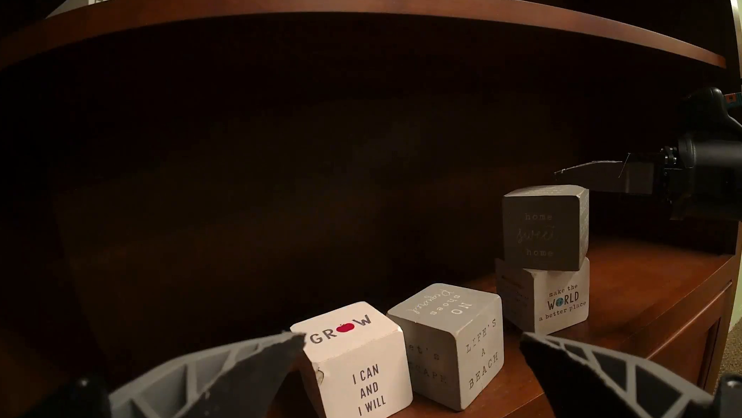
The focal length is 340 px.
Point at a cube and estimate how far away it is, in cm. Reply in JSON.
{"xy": [450, 325], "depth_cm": 26.7}
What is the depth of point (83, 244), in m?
0.34
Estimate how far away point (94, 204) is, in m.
0.33
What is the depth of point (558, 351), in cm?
9.1
